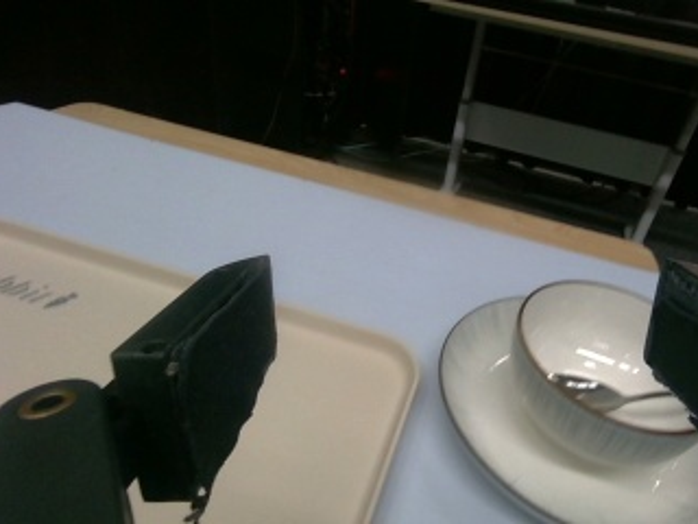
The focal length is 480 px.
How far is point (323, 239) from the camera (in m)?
0.440
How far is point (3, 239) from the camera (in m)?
0.367
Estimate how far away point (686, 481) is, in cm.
24.5
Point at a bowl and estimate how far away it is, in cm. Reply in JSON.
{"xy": [583, 319], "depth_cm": 30.8}
